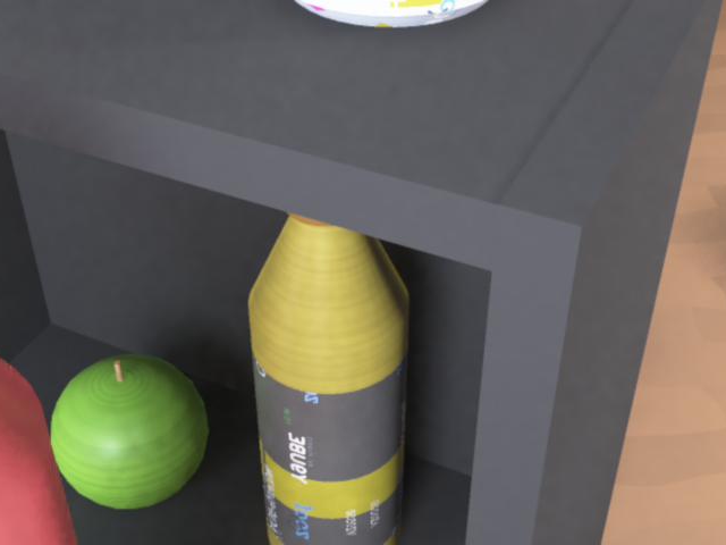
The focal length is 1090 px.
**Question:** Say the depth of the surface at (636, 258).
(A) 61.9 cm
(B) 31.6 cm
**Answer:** B

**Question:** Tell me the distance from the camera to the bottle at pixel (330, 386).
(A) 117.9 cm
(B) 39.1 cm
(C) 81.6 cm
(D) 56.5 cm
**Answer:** B

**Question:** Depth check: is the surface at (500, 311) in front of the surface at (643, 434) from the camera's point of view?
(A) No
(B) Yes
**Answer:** B

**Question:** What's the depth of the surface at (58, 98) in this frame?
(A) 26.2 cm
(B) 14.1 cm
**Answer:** A

